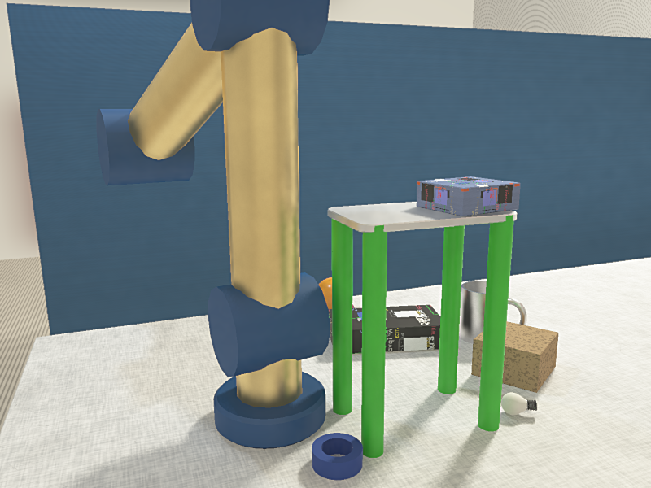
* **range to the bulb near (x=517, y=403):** 62.8 centimeters
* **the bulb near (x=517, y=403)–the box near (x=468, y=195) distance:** 26.1 centimeters
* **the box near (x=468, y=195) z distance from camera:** 53.9 centimeters
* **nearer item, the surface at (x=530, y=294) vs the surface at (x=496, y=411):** The surface at (x=496, y=411)
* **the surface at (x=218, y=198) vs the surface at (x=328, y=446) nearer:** The surface at (x=328, y=446)
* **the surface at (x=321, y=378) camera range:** 73.3 centimeters
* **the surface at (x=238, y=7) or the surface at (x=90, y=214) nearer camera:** The surface at (x=238, y=7)
